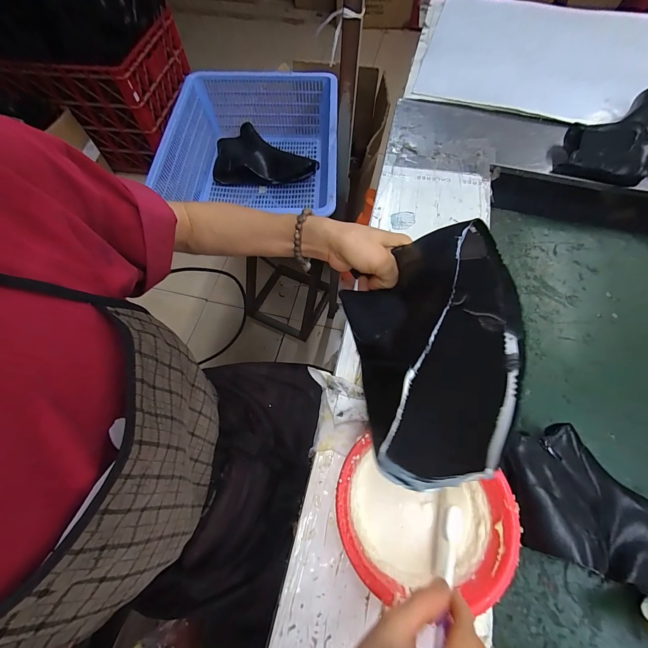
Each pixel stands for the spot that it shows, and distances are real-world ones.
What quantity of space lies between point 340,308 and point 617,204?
40.87 inches

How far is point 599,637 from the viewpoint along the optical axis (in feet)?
1.193

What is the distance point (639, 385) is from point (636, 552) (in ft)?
0.855

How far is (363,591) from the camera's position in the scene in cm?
36.6

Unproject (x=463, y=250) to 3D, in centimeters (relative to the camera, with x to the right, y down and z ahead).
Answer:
(12.7, -6.6, 27.5)

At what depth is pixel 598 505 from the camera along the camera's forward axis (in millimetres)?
384

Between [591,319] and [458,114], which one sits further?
[458,114]

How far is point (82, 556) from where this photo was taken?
0.180m

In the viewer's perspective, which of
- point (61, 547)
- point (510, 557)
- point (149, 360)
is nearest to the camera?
point (61, 547)

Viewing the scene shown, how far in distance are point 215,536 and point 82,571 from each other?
217 mm

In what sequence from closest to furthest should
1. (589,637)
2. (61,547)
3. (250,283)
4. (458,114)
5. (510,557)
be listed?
(61,547) → (510,557) → (589,637) → (458,114) → (250,283)

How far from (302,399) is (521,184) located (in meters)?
0.741

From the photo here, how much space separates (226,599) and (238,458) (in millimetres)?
188

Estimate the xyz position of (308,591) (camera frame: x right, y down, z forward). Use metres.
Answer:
(-0.018, 0.324, 0.368)

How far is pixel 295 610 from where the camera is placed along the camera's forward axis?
1.180 ft

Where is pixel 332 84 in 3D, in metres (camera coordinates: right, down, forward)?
(0.020, -0.591, 0.749)

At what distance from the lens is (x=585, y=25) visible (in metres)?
0.922

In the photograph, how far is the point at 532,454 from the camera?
0.418 m

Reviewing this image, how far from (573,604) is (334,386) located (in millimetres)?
398

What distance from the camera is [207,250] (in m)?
0.420

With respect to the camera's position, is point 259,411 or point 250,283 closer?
point 259,411

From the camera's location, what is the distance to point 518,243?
63.6 centimetres

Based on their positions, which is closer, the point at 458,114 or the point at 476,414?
the point at 476,414
